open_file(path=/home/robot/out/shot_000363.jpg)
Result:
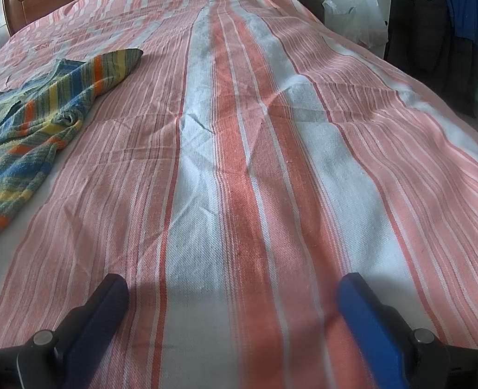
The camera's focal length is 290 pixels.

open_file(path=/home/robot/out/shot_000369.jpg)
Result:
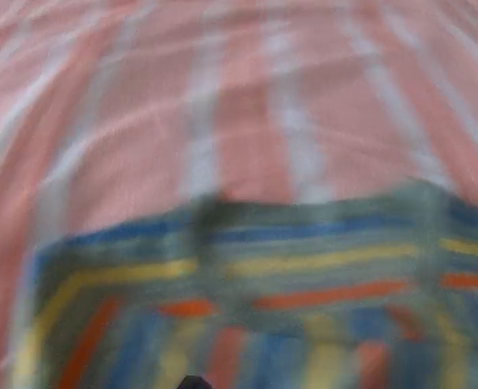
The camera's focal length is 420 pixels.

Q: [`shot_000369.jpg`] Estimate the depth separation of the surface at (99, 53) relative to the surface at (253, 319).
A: 0.221 m
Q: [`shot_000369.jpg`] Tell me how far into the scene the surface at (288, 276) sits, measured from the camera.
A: 0.242 m
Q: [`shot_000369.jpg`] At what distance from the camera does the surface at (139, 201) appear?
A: 0.281 m
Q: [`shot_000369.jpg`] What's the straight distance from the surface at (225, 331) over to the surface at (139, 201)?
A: 0.112 m
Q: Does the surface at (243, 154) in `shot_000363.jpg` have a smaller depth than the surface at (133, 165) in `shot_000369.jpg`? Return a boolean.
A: true
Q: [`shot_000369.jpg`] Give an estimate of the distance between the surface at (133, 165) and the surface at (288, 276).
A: 0.145 m
